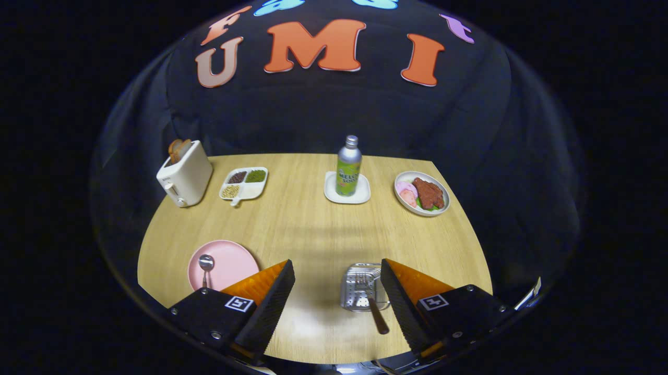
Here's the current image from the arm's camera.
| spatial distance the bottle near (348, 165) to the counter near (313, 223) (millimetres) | 185 |
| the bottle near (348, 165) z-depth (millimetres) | 397 |
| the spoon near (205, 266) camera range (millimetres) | 275 |
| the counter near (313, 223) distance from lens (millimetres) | 419 |
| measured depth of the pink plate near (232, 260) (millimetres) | 311 |
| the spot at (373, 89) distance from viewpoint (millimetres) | 504 |
